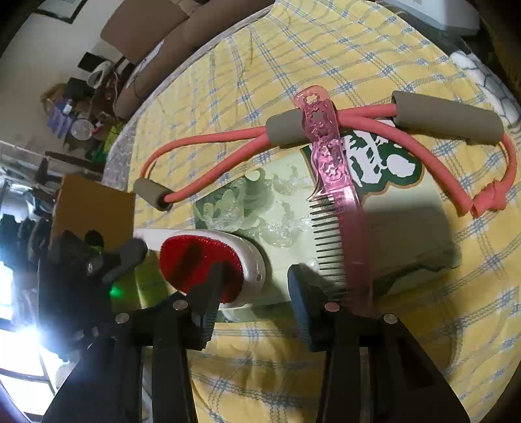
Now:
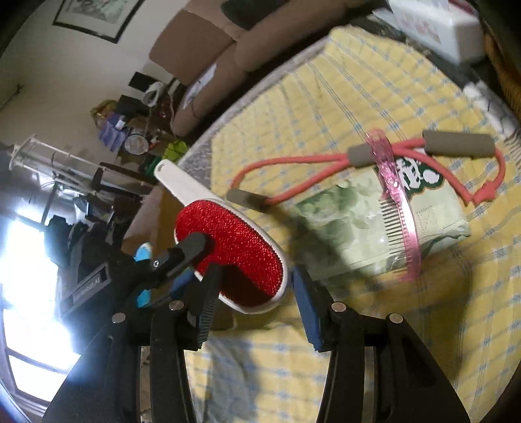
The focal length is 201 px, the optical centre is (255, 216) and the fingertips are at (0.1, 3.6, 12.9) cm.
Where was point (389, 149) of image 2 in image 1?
[332, 116]
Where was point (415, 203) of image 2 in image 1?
[371, 209]
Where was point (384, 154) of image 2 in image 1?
[323, 125]
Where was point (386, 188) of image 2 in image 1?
[320, 181]
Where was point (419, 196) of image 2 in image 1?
[379, 197]
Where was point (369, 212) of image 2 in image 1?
[289, 221]
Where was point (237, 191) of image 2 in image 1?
[145, 181]
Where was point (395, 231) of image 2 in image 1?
[333, 254]
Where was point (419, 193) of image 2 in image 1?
[378, 193]
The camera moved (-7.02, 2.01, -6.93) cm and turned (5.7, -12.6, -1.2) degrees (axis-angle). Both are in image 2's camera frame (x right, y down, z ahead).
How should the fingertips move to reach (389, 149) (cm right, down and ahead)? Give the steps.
In image 1: (332, 116)
Lens distortion: too large to triangulate
Depth ≈ 17.7 cm
Right of the camera ≈ 14.7 cm
Down from the camera ≈ -7.4 cm
Offset = (right, down, depth) - fingertips = (14.7, -7.4, 17.7) - (0.1, 3.6, 12.9) = (14.6, -11.0, 4.8) cm
Between the fingers? no
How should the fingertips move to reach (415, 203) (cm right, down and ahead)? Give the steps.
In image 1: (371, 209)
Lens distortion: too large to triangulate
Depth ≈ 15.6 cm
Right of the camera ≈ 16.3 cm
Down from the camera ≈ -1.3 cm
Offset = (right, down, depth) - fingertips = (16.3, -1.3, 15.6) - (0.1, 3.6, 12.9) = (16.2, -4.9, 2.7) cm
Between the fingers? no
